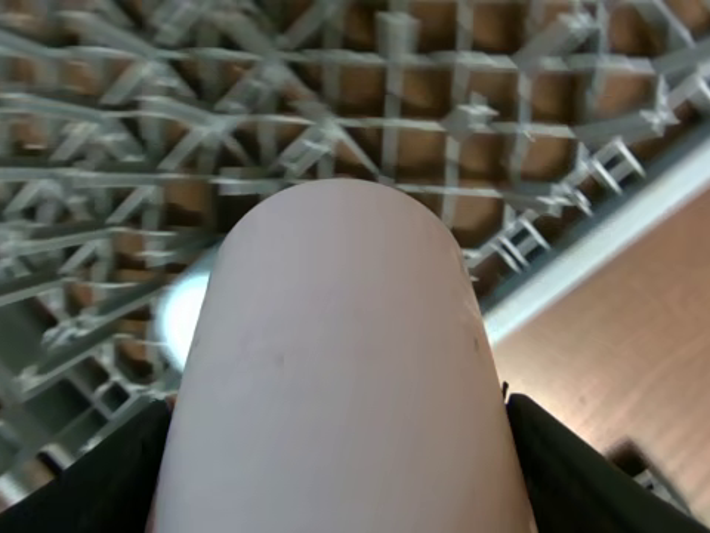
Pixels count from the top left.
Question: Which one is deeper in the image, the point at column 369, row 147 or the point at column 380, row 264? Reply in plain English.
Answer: The point at column 369, row 147, by depth.

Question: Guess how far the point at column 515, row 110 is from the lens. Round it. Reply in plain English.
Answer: Roughly 30 cm.

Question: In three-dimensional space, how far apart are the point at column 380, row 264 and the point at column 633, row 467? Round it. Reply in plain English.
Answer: That's roughly 34 cm.

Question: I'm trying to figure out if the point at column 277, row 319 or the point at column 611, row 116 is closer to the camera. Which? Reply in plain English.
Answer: Closer: the point at column 277, row 319

